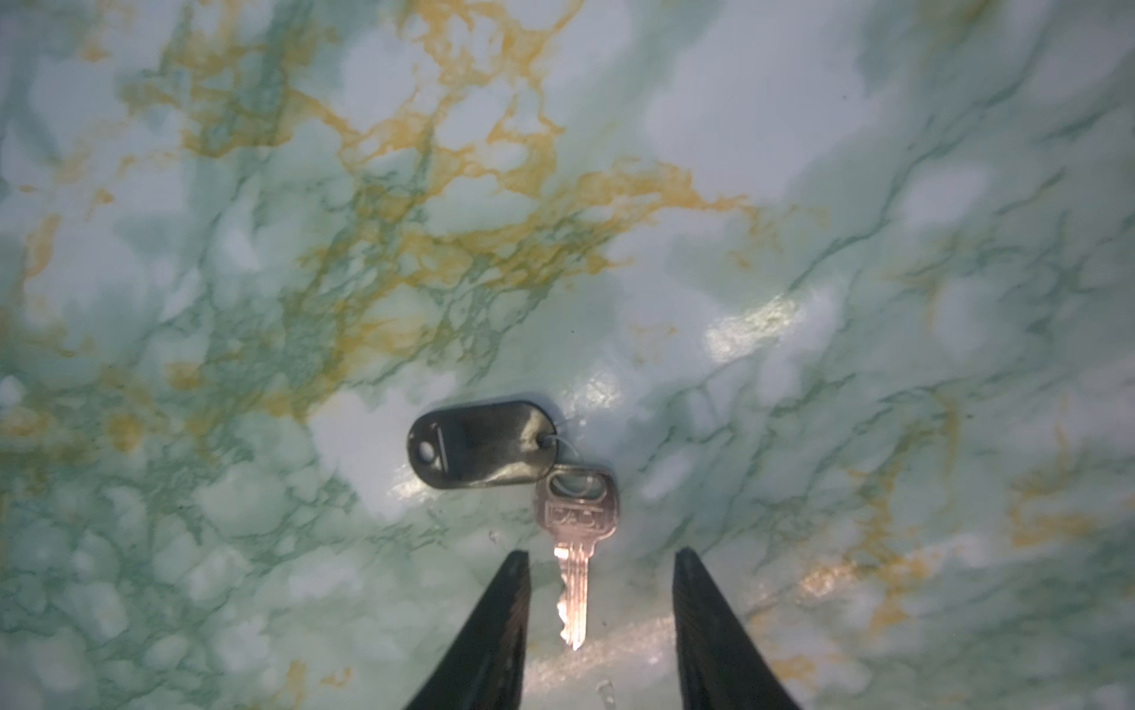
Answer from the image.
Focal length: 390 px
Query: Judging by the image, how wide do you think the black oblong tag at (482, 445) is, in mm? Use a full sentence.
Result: The breadth of the black oblong tag at (482, 445) is about 24 millimeters.
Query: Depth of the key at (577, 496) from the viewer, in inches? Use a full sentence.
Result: The distance between the lens and the key at (577, 496) is 4.4 inches.
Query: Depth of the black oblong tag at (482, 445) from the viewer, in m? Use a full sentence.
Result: The estimated depth of the black oblong tag at (482, 445) from the camera is 0.113 meters.
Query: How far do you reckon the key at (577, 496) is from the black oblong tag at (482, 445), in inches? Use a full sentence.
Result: The key at (577, 496) and the black oblong tag at (482, 445) sit about 1.2 inches from each other.
